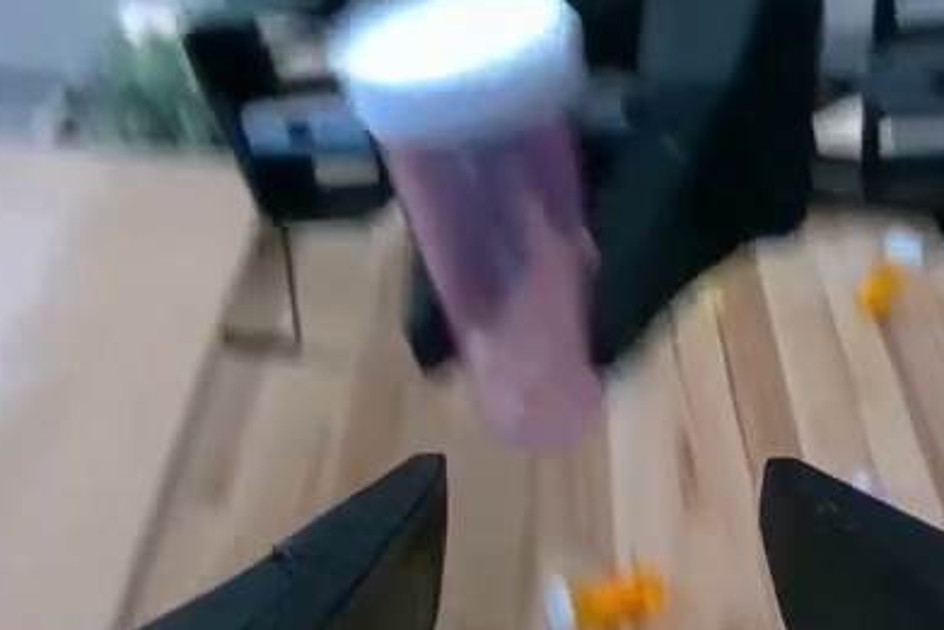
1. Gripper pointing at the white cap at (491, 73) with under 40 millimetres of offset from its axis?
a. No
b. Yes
a
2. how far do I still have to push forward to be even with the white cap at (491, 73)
0.9 centimetres
